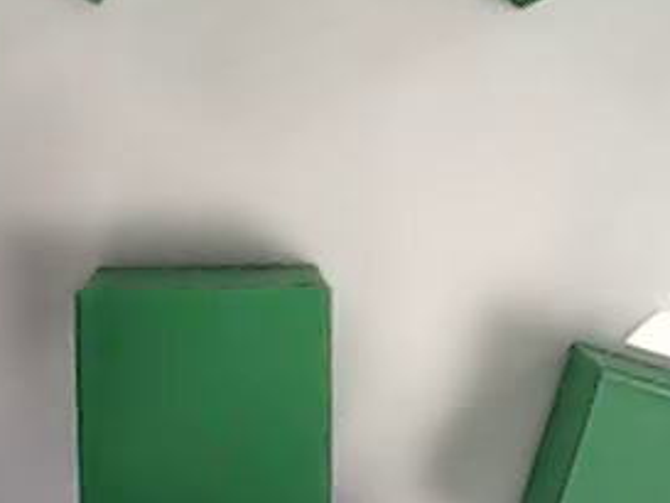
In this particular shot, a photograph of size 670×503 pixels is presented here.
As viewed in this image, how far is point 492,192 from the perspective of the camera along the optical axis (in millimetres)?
135

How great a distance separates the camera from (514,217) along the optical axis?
0.14 m

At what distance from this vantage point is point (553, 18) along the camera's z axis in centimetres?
13.6

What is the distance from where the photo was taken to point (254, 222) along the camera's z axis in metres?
0.13

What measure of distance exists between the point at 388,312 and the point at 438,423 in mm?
12

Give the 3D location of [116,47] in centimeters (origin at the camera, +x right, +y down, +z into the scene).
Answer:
(-2.2, -2.1, 13.2)

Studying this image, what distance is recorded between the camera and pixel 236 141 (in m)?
0.13

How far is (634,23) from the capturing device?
13.6cm

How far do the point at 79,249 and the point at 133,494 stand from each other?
0.03 meters

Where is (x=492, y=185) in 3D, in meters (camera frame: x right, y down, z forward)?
(0.016, -0.007, 0.135)

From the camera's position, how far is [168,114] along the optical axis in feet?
0.44

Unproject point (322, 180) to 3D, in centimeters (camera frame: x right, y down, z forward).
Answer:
(-0.1, -0.7, 13.4)

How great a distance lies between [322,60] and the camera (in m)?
0.13

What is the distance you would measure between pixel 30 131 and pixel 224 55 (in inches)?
0.81

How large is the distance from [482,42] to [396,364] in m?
0.03

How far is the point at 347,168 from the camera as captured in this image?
13.4 cm
